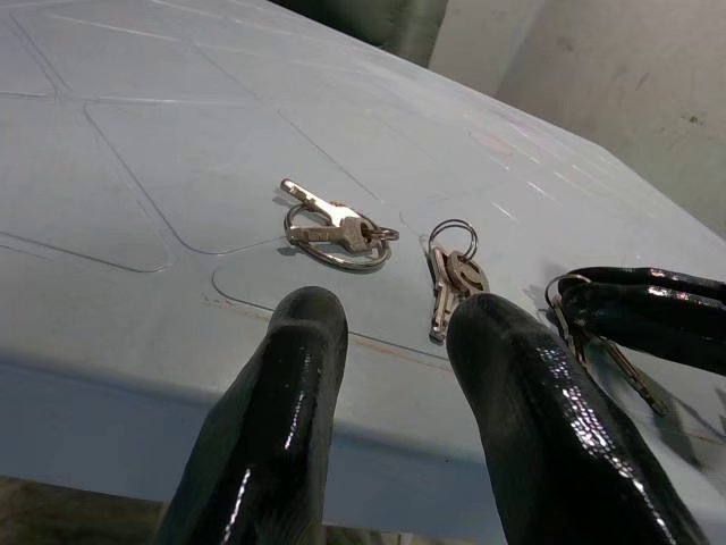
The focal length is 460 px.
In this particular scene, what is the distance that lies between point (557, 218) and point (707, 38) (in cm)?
95.1

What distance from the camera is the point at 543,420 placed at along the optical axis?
2.49 inches

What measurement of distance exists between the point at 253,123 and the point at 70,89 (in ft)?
0.286

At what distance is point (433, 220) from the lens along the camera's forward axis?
0.796ft

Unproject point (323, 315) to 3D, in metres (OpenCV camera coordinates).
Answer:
(-0.009, 0.009, 0.092)

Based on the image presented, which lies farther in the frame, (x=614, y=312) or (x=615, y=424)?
(x=614, y=312)

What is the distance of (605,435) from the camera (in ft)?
0.197

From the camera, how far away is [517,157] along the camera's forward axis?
0.474 metres

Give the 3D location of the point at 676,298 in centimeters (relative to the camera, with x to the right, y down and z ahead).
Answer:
(11.6, 1.0, 17.4)

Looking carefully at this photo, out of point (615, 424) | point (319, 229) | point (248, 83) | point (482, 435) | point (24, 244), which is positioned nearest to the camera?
point (615, 424)

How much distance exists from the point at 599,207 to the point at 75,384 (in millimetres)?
448

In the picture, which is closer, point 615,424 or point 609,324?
point 615,424

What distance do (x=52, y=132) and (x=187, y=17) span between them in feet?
0.983

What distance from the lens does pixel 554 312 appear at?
0.211 m

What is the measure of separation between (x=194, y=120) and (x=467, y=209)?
160 millimetres

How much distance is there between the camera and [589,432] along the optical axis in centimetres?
6.0

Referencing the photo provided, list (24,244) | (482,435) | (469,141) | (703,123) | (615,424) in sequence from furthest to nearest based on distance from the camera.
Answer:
(703,123), (469,141), (24,244), (482,435), (615,424)

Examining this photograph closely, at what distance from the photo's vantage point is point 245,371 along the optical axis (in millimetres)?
71

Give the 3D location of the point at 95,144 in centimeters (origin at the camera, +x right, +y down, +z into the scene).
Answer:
(-10.3, -4.8, 17.2)

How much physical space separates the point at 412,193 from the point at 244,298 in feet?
0.491

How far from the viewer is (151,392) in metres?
0.106

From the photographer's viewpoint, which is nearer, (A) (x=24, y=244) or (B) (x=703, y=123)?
(A) (x=24, y=244)

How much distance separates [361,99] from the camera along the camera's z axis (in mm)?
410
